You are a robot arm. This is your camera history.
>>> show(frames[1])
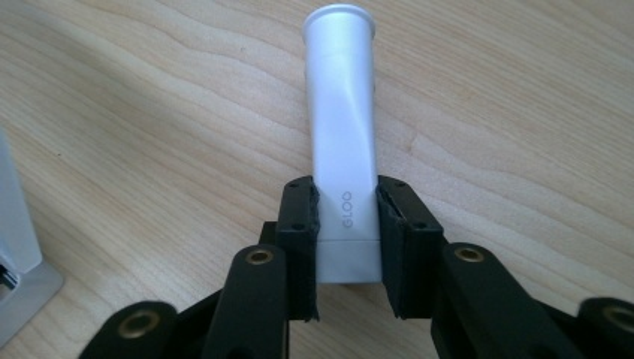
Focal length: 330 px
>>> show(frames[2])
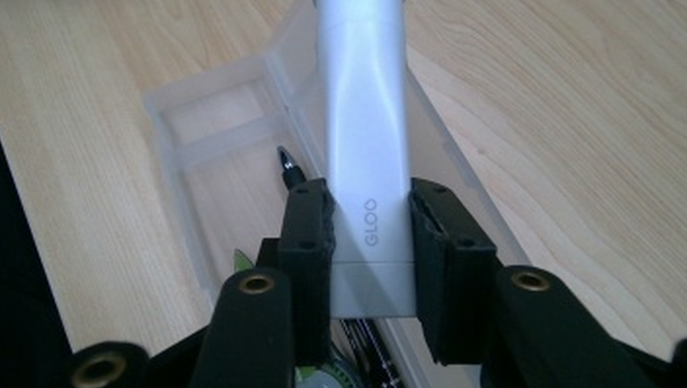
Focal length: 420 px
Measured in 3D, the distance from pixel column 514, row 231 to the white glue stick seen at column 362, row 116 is 15.0 cm.
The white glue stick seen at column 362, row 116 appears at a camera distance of 10.8 cm.
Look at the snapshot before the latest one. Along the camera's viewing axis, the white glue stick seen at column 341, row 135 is 9.7 cm out.
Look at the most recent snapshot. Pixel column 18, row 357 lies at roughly 24.3 cm from the camera.
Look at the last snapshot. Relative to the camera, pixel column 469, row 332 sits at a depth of 7.9 cm.
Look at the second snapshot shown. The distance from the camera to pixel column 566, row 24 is 27.8 cm.
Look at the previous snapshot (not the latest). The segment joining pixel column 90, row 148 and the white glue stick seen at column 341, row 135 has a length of 10.3 cm.
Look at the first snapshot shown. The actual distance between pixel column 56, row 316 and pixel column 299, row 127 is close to 11.0 cm.
